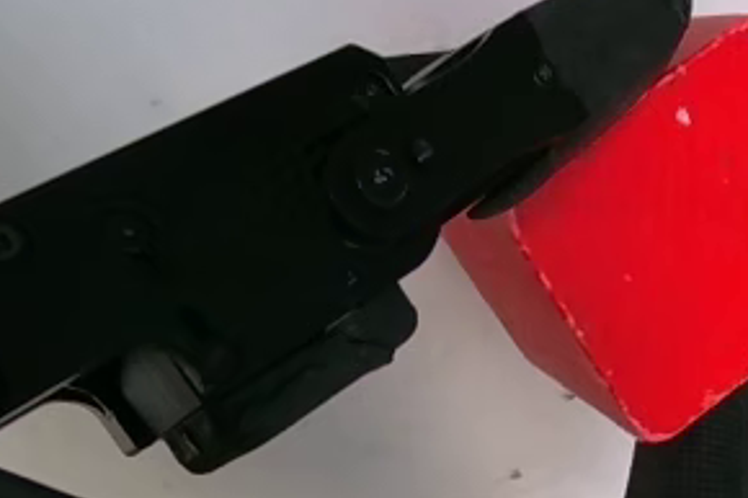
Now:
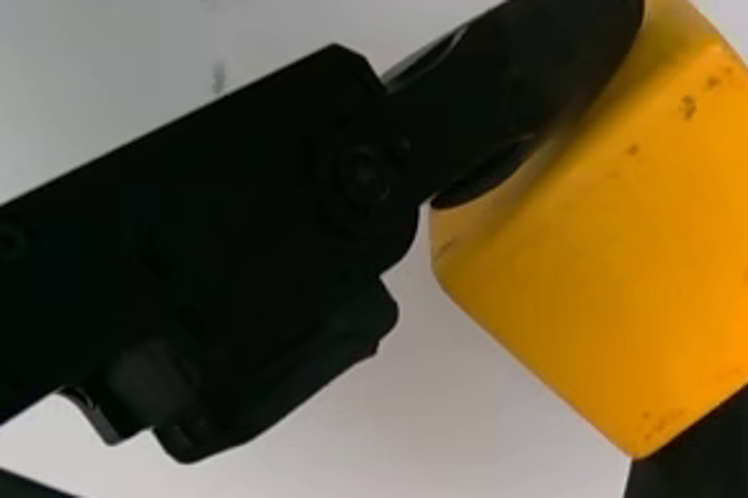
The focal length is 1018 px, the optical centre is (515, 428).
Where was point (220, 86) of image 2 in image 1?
out of view
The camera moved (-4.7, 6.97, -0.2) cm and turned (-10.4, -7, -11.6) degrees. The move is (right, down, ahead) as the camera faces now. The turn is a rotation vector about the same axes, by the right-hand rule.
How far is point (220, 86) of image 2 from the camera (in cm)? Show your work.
Match in image 1: out of view, so can't triangulate
Depth: about 24.0 cm
